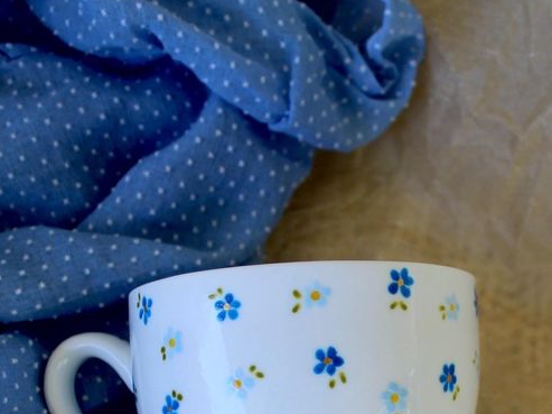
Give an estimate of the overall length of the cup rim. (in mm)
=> 91 millimeters
